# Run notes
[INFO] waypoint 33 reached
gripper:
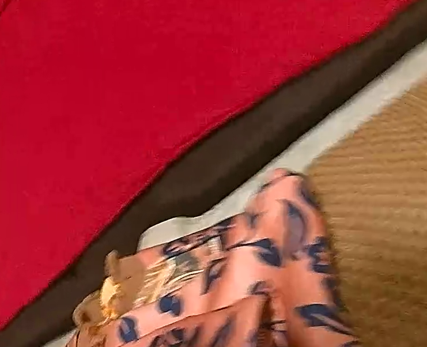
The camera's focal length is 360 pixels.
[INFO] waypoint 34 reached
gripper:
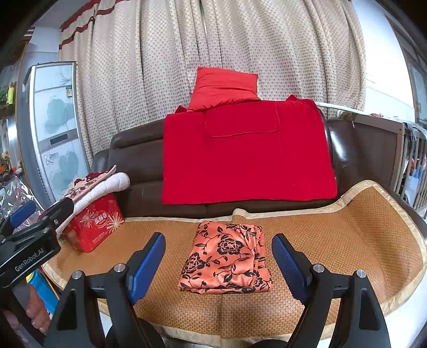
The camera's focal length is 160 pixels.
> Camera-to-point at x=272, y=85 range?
Looks like 91.4 centimetres.
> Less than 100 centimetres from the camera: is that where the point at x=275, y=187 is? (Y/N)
Y
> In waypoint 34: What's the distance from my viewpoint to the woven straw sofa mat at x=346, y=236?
It's about 42.9 centimetres away.
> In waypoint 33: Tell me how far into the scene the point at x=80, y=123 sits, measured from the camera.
About 38.4 centimetres.
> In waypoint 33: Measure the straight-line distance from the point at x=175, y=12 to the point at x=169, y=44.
~3.6 centimetres
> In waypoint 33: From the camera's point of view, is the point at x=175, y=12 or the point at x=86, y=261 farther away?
The point at x=86, y=261 lies farther out.
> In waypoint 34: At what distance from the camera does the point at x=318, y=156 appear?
Roughly 68.1 centimetres.
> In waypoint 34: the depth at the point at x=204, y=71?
Somewhere near 88.3 centimetres.
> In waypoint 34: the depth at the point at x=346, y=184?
I'd say 63.3 centimetres.
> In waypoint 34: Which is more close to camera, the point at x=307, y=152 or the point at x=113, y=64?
The closer one is the point at x=307, y=152.
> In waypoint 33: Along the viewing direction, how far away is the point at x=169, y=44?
That's 35.1 centimetres.
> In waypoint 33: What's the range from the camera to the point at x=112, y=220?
That's 39.2 centimetres.
